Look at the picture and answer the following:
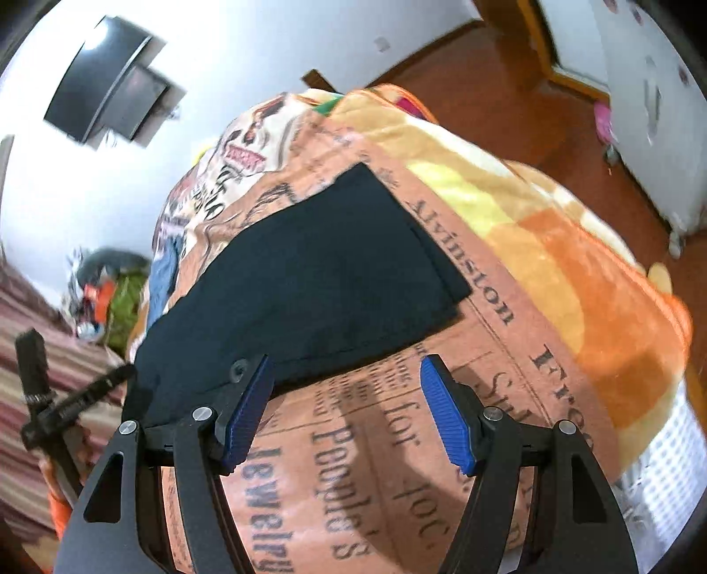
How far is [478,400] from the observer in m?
0.079

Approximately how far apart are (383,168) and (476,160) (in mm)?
91

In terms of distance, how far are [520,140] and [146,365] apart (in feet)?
3.912

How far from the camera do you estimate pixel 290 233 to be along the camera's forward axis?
24.4 cm

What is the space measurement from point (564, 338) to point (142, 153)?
1.868m

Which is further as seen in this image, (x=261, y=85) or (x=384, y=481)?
(x=261, y=85)

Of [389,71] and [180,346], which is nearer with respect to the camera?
[180,346]

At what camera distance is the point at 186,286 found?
0.392 m

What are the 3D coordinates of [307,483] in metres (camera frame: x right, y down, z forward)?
(-0.020, 0.100, 0.118)

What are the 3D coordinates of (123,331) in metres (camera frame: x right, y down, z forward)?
(-1.497, 0.255, 1.388)

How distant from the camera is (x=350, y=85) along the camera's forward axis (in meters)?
1.338

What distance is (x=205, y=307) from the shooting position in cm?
25.5

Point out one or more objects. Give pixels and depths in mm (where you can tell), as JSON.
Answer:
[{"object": "wooden floor", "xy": [508, 80]}, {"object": "blanket", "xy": [486, 309], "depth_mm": 144}, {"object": "dark screen", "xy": [91, 79]}]

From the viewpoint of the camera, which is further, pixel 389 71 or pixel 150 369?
pixel 389 71

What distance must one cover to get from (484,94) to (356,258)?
50.49 inches

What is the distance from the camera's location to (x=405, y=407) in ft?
0.429

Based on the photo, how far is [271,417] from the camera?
15.5 cm

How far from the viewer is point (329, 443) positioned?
0.130 metres
